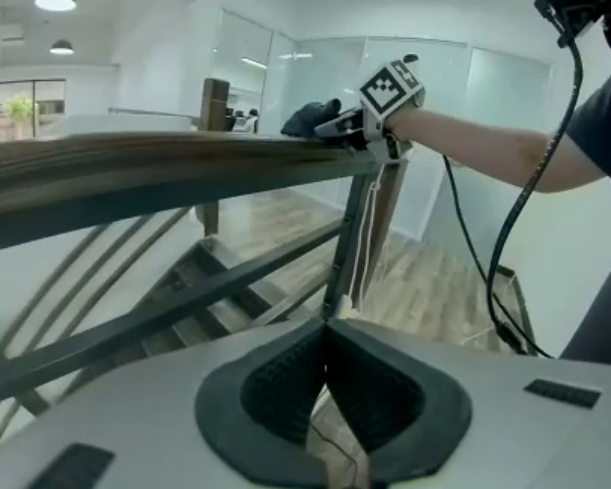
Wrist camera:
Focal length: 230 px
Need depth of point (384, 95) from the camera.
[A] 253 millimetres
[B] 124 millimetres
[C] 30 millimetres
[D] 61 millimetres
[A] 253 millimetres
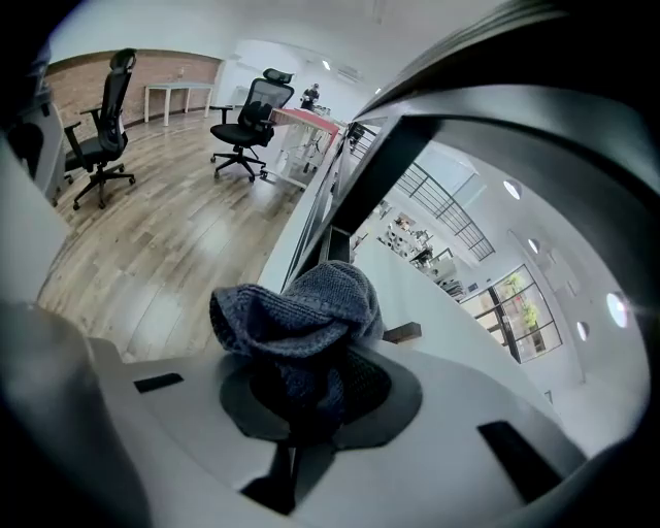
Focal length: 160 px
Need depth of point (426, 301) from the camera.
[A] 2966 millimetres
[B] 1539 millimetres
[B] 1539 millimetres
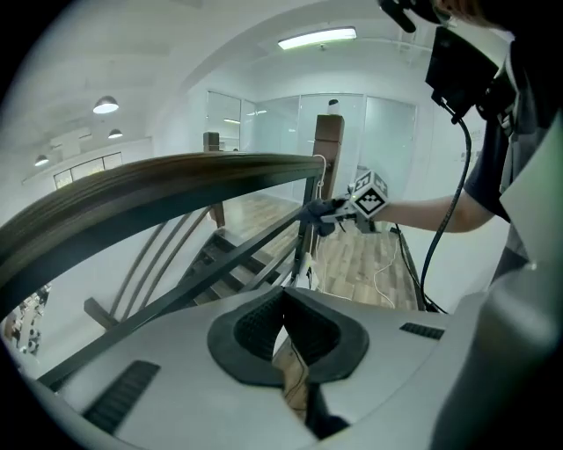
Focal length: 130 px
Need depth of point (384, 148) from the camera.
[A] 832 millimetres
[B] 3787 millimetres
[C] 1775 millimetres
[C] 1775 millimetres
